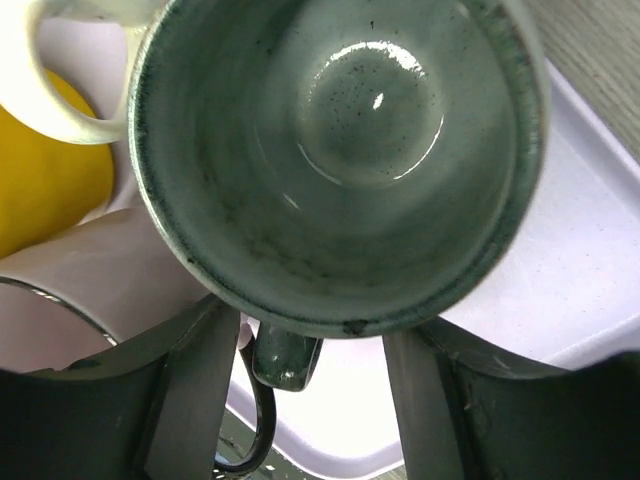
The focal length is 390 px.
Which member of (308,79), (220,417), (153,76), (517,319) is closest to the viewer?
(153,76)

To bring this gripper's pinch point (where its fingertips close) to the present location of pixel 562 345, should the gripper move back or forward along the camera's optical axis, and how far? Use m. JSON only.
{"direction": "forward", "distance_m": 0.022}

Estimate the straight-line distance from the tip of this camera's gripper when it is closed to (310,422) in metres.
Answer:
0.123

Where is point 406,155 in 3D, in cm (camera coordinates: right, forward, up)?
(3.5, 14.9, 3.4)

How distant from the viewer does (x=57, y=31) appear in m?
0.169

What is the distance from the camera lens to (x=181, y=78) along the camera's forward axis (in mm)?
85

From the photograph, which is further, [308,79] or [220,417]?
[308,79]

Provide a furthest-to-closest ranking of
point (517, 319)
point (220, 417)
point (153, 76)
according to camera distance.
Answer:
point (517, 319), point (220, 417), point (153, 76)

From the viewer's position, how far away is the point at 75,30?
0.547 ft

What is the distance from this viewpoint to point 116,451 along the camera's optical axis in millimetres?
62

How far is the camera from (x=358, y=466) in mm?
233

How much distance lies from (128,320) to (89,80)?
12.2 cm

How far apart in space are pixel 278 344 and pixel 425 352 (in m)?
0.042

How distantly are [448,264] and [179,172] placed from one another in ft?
0.214

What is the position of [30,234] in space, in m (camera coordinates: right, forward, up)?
(-0.107, 0.146, 0.004)

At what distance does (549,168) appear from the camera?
14.3 centimetres

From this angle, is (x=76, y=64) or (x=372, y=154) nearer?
(x=372, y=154)

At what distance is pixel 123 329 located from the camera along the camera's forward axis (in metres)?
0.113

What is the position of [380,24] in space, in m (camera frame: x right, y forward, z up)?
(0.022, 0.132, 0.075)

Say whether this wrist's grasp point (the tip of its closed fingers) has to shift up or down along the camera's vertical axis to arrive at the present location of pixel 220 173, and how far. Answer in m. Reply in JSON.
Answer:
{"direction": "up", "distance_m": 0.037}

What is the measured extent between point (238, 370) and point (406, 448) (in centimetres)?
14.0

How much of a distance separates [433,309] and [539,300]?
0.355 ft

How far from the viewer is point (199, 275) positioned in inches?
3.53

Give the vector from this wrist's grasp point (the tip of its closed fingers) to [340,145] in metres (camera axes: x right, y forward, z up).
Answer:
(0.012, 0.001, 0.056)

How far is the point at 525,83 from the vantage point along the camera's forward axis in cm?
6.4

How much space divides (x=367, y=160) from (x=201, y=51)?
0.262 ft

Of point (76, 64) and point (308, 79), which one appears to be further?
point (76, 64)
